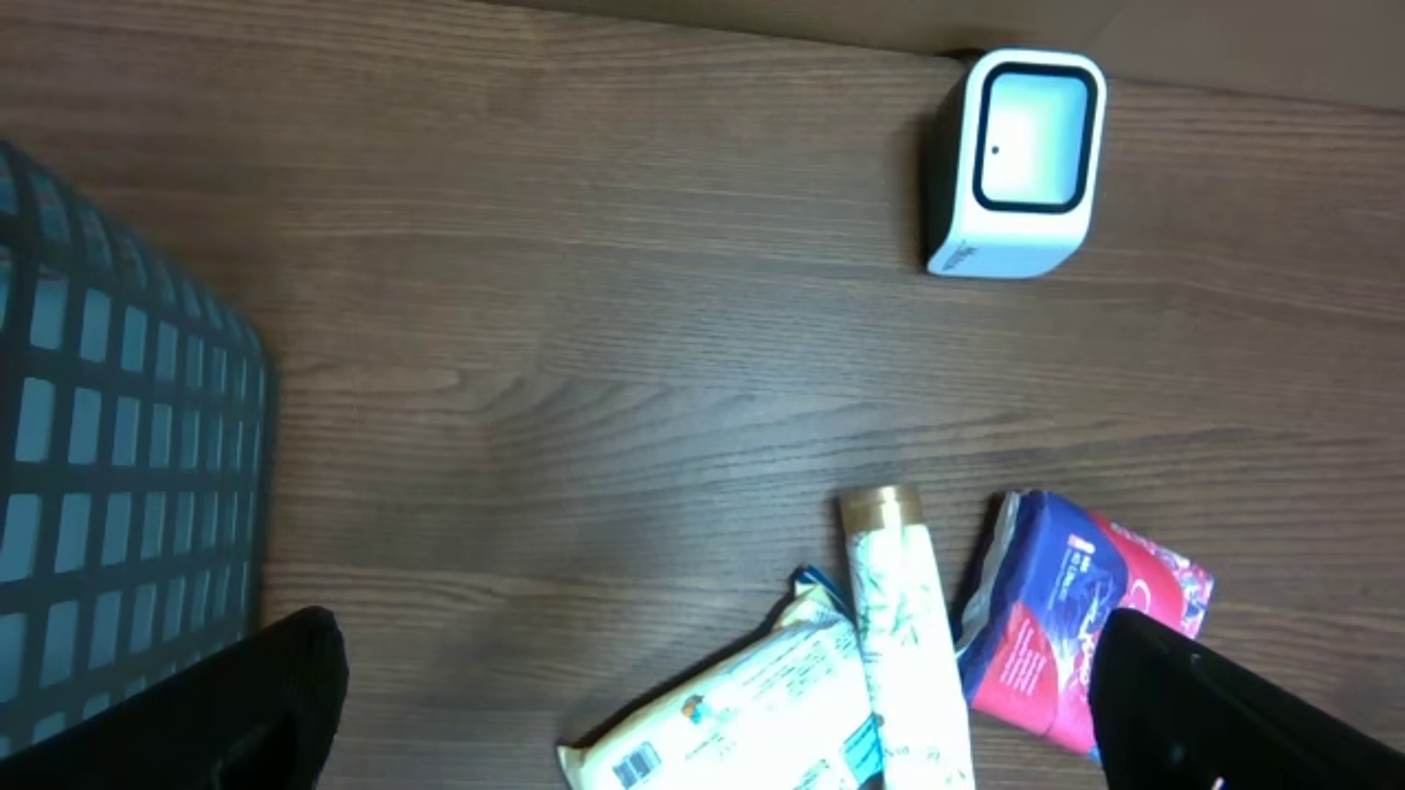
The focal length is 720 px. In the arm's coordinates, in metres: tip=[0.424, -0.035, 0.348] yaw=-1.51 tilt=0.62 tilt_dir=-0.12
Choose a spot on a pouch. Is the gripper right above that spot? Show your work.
Pouch: pixel (736, 714)
Going straight down, the gripper lands at: (628, 536)
Error right in the picture ~ 0.061 m
Error up in the picture ~ -0.095 m
Picture right, in the arm's axes = (cos(yaw), sin(yaw)) = (cos(-1.51), sin(-1.51)) = (0.061, -0.998)
Picture up, in the arm's axes = (-sin(yaw), cos(yaw)) = (0.998, 0.061)
Move = error right * picture right + error up * picture up = 0.061 * (0.061, -0.998) + (-0.095) * (0.998, 0.061) = (-0.091, -0.067) m
New position = tip + move = (0.424, -0.035) + (-0.091, -0.067) = (0.333, -0.102) m
Length of the move = sqrt((-0.091)**2 + (-0.067)**2) = 0.113 m
Lined up (within 0.02 m)? 0.113 >= 0.02, so no
